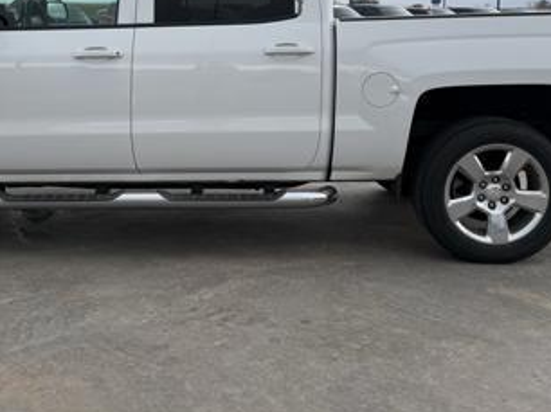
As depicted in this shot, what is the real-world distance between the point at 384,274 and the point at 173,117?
61.1 inches

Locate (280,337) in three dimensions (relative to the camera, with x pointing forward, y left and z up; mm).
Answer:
(4038, -15, -618)

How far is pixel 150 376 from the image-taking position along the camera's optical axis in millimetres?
3560

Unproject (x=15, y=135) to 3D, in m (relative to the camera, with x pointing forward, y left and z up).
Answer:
(4.86, 1.57, 0.42)

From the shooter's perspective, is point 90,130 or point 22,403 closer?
point 22,403

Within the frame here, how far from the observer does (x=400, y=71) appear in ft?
16.1

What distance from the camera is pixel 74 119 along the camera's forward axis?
485 centimetres

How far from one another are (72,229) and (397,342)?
8.91ft

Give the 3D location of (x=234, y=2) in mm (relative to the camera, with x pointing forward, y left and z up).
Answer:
(4908, 242, 1229)

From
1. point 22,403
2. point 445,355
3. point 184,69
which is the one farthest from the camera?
point 184,69

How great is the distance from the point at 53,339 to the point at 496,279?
257 centimetres

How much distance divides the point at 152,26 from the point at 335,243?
1.93m

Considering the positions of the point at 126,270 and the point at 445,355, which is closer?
the point at 445,355

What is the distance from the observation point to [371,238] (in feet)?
19.1

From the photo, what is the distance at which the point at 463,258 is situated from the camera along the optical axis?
5.23m

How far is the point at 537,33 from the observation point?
495 centimetres

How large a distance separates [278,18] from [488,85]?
1.31 meters

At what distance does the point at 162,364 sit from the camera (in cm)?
368

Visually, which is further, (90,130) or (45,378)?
(90,130)

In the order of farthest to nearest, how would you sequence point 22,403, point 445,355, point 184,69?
point 184,69, point 445,355, point 22,403

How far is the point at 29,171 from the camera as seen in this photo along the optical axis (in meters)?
4.96

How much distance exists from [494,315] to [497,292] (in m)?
0.38

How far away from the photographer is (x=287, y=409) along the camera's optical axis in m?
3.35
